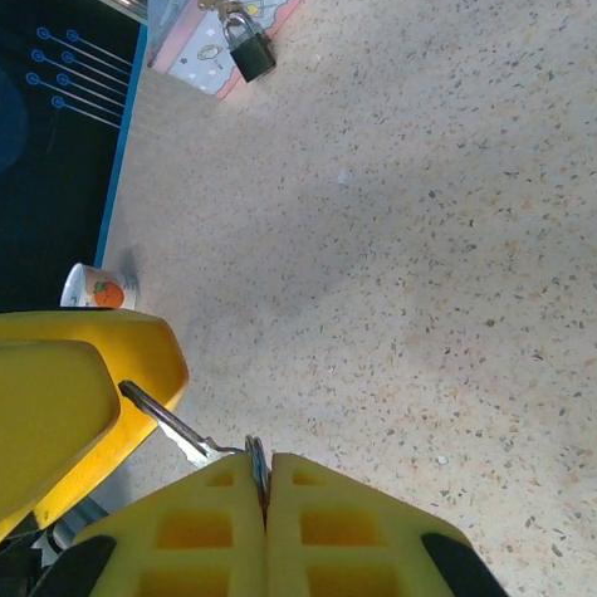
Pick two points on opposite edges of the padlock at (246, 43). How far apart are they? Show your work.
Actual size ~ 3.1 cm
Opposite edges: (230, 52), (264, 35)
Apparent size = sqrt((264 - 230)**2 + (52 - 35)**2) = 38 px
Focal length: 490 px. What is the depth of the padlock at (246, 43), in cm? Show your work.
Distance = focal length * actual size / apparent size = 490 * 3.1 / 38 = 40.0 cm
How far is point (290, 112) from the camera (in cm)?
36.9
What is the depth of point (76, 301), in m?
0.520
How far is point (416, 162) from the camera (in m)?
0.260
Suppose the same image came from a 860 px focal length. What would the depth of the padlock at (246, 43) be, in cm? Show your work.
Distance = focal length * actual size / apparent size = 860 * 3.1 / 38 = 70.2 cm
